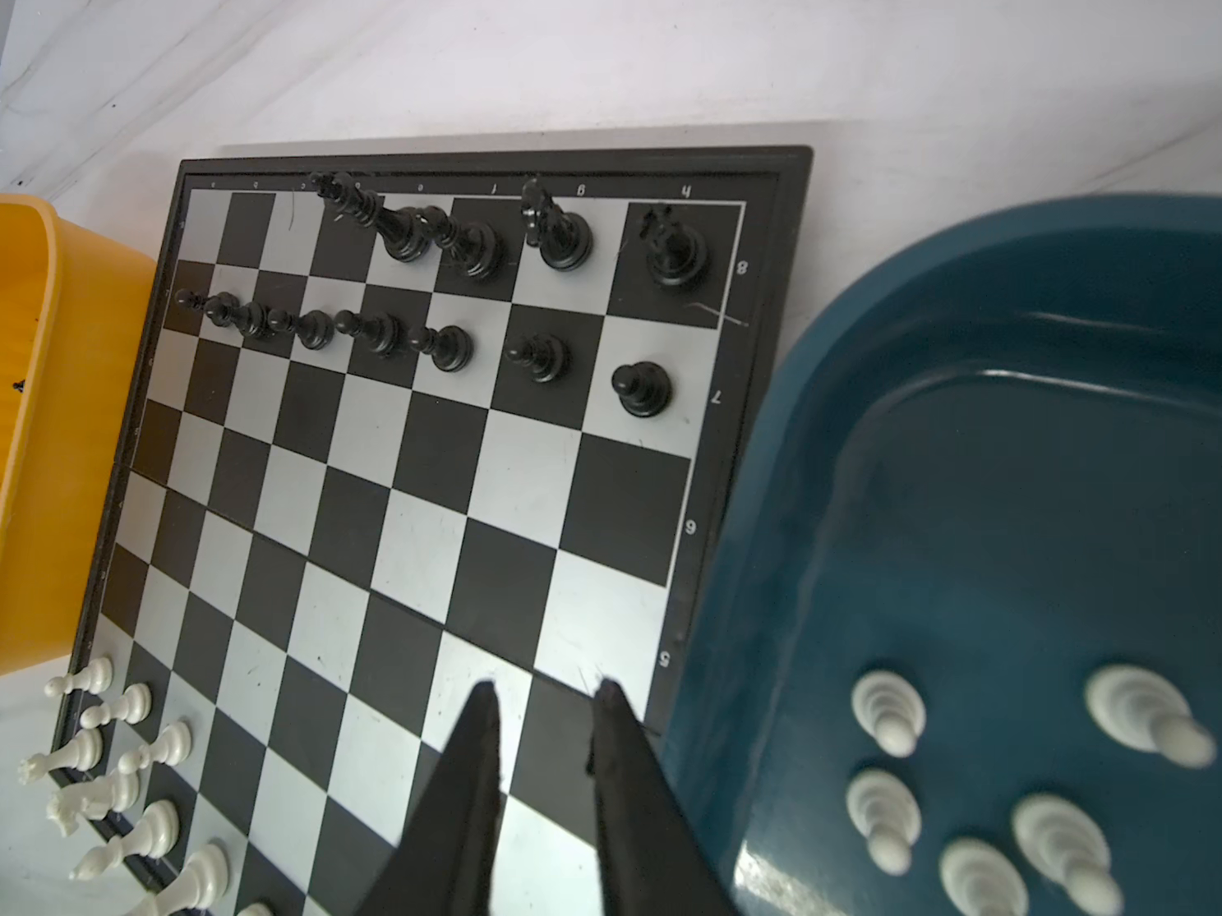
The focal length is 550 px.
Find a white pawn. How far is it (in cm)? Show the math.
Position in the image: (1062, 839)
Edges: (1049, 880), (1099, 827)
Size in the image = √((1099 − 1049)² + (880 − 827)²) = 73 px
Real size ≈ 1.6 cm
Distance from the camera = focal length × real size / size in the image = 550 × 1.6 / 73 = 12.1 cm
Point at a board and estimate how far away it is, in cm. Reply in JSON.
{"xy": [382, 531], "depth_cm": 20.8}
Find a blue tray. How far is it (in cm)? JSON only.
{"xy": [1045, 479], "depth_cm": 13.4}
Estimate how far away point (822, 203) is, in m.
0.169
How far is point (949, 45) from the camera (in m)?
0.158
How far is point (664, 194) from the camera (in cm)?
17.2
